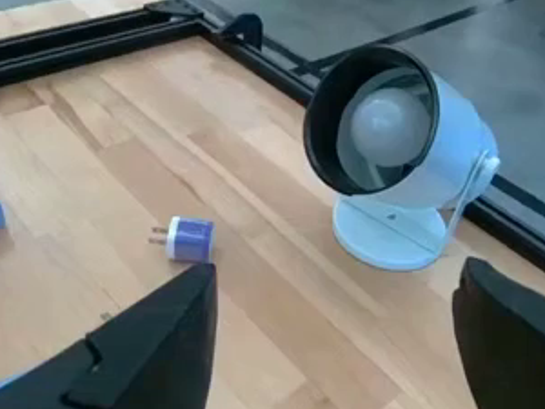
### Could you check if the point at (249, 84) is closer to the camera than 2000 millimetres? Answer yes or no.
Yes.

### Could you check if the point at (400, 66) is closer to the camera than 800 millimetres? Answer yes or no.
Yes.

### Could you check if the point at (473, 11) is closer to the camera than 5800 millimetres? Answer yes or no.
Yes.

